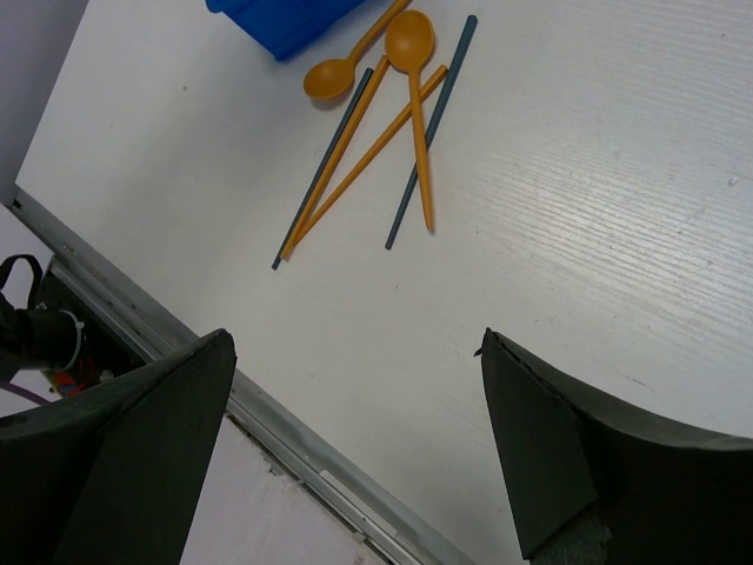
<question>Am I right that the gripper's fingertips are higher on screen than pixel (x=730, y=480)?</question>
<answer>yep</answer>
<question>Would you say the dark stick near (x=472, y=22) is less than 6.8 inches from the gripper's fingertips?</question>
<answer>nope</answer>
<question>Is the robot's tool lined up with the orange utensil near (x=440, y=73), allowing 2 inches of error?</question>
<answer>nope</answer>
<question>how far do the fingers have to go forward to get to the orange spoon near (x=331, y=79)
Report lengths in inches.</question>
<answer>11.7 inches</answer>
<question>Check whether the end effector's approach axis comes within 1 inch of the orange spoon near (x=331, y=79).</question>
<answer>nope</answer>
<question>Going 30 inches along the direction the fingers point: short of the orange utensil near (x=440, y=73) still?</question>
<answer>nope</answer>
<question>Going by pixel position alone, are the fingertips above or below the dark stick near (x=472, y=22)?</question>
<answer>below</answer>
